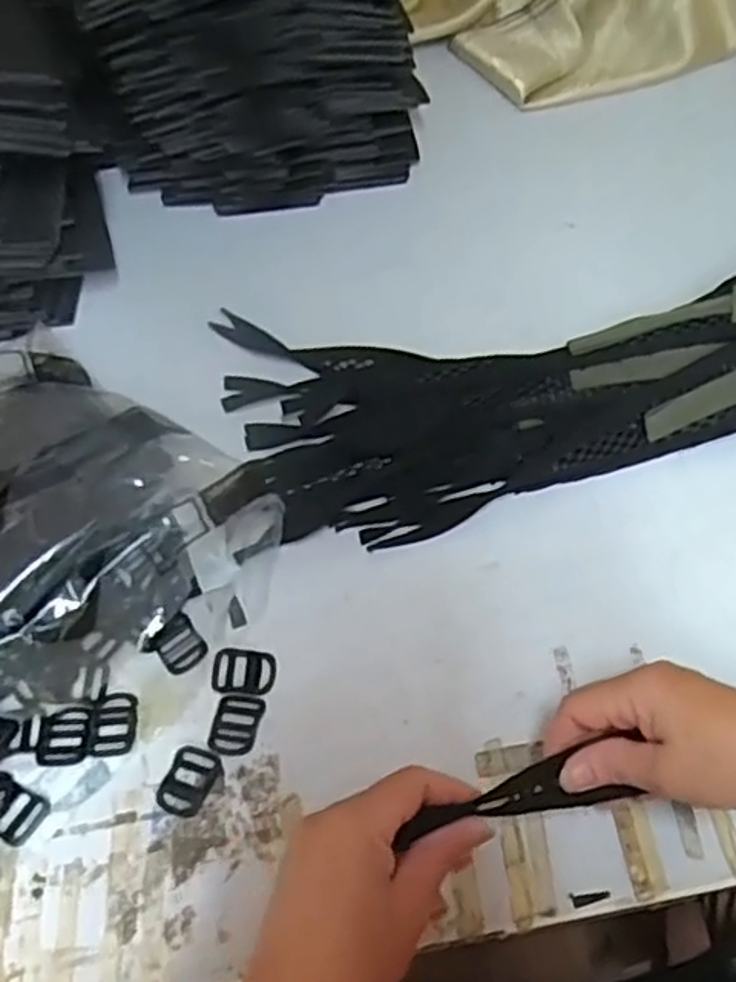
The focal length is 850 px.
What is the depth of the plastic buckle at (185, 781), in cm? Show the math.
Opposite edges: (207, 750), (173, 815)
Actual size ≈ 4.1 cm
Apparent size = √((207 − 173)² + (815 − 750)²) = 73 px
Distance = focal length × actual size ÷ apparent size = 850 × 4.1 ÷ 73 = 47.7 cm
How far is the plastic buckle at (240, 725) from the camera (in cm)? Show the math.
Opposite edges: (245, 695), (227, 756)
Actual size ≈ 3.7 cm
Apparent size = √((245 − 227)² + (756 − 695)²) = 64 px
Distance = focal length × actual size ÷ apparent size = 850 × 3.7 ÷ 64 = 49.1 cm
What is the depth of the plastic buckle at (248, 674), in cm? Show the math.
Opposite edges: (212, 672), (277, 672)
Actual size ≈ 3.9 cm
Apparent size = 277 − 212 = 65 px
Distance = focal length × actual size ÷ apparent size = 850 × 3.9 ÷ 65 = 51.0 cm
